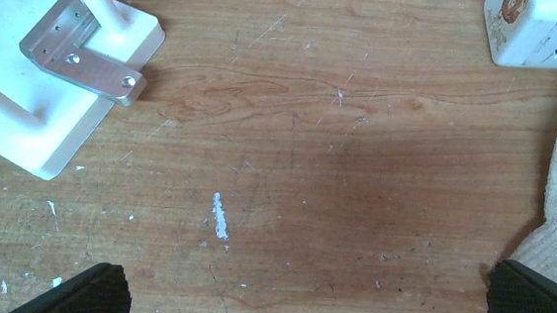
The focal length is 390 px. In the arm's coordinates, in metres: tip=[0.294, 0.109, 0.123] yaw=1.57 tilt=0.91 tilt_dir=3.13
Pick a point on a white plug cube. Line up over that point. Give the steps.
White plug cube: pixel (555, 1)
Spot straight below the gripper: (308, 304)
Gap right in the image ≈ 0.130 m
Gap up in the image ≈ 0.146 m
Image right, in the arm's axes = (cos(yaw), sin(yaw)) = (cos(1.57), sin(1.57)) = (0.001, 1.000)
Image up, in the arm's axes = (-sin(yaw), cos(yaw)) = (-1.000, 0.001)
Move = gap right × image right + gap up × image up = 0.130 × (0.001, 1.000) + 0.146 × (-1.000, 0.001) = (-0.146, 0.130) m
Goal = tip + move = (0.294, 0.109) + (-0.146, 0.130) = (0.148, 0.239) m
Length of the move = √((-0.146)² + 0.130²) = 0.195 m
Lined up to begin with (within 0.02 m)? 0.195 ≥ 0.02, so no
